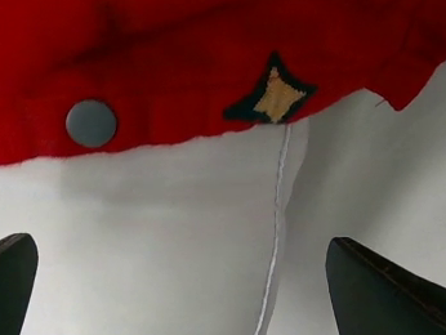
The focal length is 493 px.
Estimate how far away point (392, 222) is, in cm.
28.0
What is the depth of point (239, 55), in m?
0.146
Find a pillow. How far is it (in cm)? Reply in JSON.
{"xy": [142, 258], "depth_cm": 18.8}
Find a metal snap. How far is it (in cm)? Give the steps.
Pixel: (92, 122)
Edges: (66, 123), (116, 123)
Span in the image = 116 − 66 = 50 px
Physical span ≈ 1.4 cm
Distance = focal length × physical span / span in the image = 493 × 1.4 / 50 = 13.8 cm
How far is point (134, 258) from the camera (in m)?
0.187
